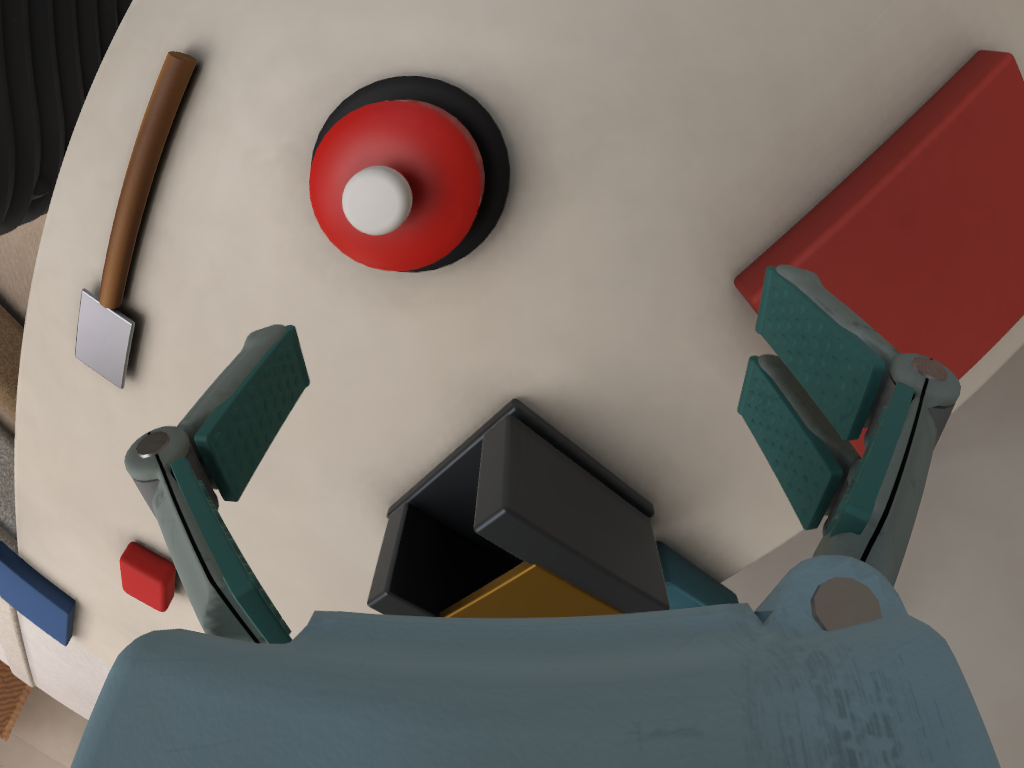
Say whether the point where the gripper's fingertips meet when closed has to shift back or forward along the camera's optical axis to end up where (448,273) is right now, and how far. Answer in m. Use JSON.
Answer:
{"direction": "forward", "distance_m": 0.144}

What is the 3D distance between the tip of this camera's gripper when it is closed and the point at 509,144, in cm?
15.2

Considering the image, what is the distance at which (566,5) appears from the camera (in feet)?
0.648

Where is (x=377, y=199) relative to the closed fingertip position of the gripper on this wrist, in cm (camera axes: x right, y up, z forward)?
(-5.6, 6.2, 5.7)

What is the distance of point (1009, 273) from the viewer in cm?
21.9

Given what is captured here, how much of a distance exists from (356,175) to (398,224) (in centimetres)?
2.6

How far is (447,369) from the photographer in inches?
12.06

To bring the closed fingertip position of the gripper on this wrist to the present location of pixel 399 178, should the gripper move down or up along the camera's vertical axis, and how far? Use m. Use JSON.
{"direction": "up", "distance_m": 0.070}

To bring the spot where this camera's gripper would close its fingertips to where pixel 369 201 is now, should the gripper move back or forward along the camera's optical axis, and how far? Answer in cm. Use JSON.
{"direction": "forward", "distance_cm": 5.8}

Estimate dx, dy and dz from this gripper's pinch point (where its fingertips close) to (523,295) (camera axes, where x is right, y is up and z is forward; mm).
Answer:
(2, 39, 150)

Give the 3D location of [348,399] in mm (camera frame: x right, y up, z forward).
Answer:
(-105, -10, 320)

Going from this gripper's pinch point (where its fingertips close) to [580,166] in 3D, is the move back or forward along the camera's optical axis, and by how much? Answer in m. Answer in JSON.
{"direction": "forward", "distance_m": 0.111}

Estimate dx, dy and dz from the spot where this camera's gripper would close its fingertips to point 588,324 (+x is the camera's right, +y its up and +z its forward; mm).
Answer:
(39, 24, 158)

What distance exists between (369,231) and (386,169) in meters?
0.026

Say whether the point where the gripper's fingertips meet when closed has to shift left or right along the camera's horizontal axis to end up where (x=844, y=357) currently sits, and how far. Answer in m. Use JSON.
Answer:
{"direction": "right", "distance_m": 0.060}

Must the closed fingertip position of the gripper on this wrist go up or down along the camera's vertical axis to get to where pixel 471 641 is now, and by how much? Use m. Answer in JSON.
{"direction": "down", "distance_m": 0.033}

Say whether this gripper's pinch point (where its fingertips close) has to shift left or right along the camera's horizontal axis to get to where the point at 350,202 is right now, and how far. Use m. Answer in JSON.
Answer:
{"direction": "left", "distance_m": 0.067}

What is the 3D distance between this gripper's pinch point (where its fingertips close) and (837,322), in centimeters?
7.4

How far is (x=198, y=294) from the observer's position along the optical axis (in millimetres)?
280

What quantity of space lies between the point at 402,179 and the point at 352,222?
0.026 metres
